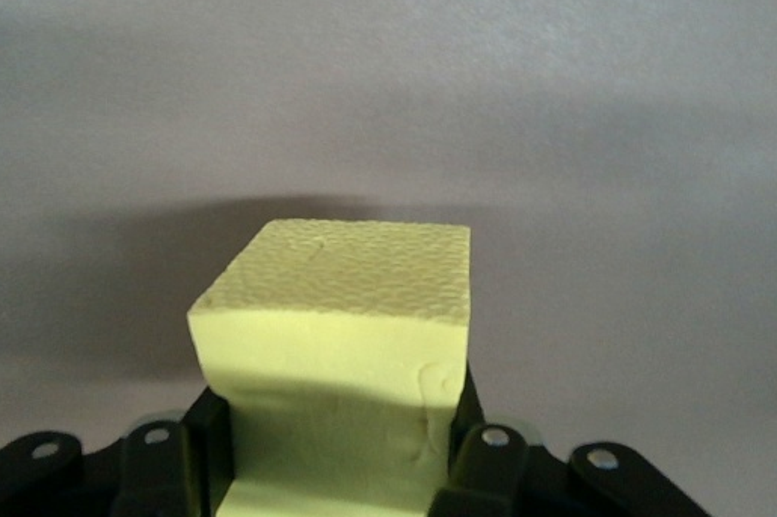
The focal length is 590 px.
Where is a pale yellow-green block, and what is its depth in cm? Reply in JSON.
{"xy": [329, 333], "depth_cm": 11.7}
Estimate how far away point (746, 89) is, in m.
0.243
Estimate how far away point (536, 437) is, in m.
0.119
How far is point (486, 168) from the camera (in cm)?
22.6
